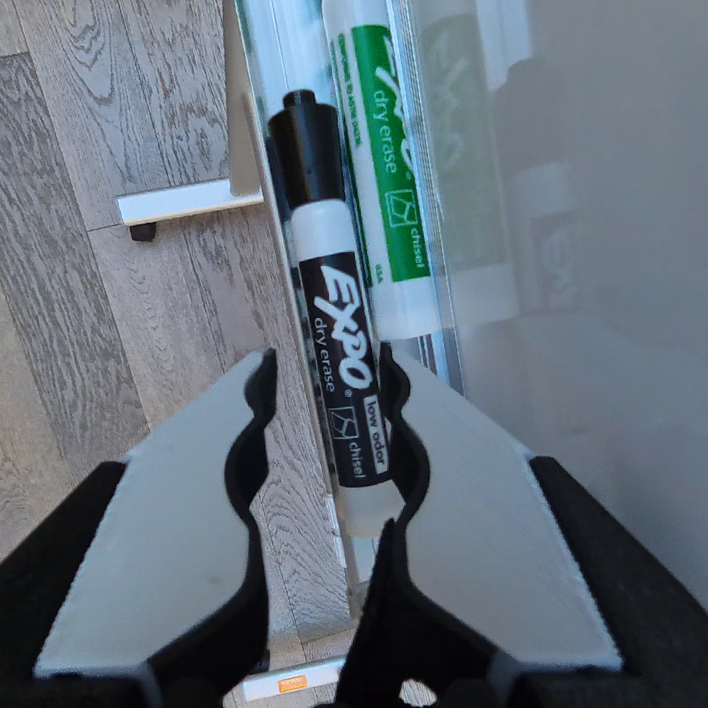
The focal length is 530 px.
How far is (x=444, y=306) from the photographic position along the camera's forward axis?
0.489 ft

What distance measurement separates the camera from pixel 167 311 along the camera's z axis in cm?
100.3

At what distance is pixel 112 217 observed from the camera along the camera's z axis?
980mm

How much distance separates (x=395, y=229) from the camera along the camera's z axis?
149mm

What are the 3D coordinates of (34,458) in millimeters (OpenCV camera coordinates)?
(-600, 203, 960)

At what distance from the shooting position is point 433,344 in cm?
15.4

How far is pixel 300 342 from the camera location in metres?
0.150

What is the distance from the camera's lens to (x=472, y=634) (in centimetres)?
6.3

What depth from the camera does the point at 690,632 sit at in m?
0.064

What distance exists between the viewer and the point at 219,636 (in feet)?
0.211

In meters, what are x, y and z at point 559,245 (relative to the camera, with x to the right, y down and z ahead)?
(0.036, -0.018, 0.100)
